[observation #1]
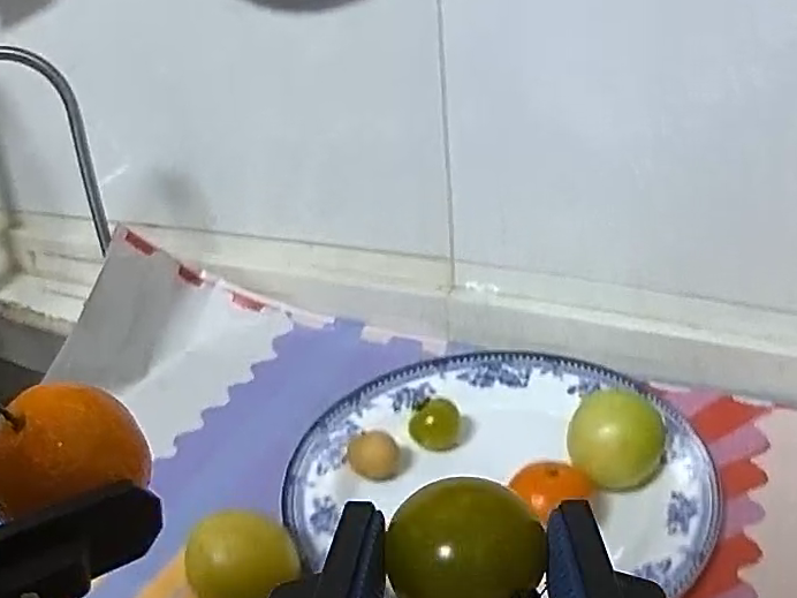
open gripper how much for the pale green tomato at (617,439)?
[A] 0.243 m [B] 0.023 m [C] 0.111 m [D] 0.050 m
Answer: [D] 0.050 m
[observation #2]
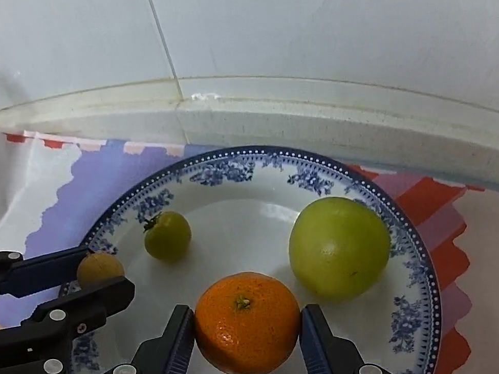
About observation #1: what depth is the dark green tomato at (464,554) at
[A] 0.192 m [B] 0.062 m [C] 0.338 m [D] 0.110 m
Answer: [D] 0.110 m
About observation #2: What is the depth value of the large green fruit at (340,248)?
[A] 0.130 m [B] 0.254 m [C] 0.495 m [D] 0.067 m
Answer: [A] 0.130 m
